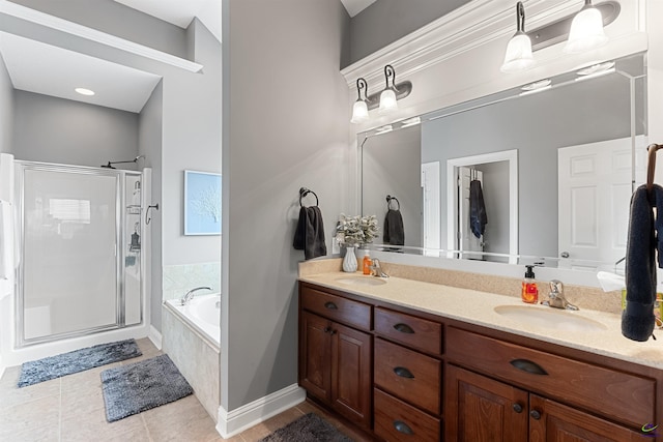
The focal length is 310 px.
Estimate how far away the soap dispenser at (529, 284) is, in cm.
152.1
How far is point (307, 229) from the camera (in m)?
2.115
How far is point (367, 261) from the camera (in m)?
2.334
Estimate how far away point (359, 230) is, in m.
2.359
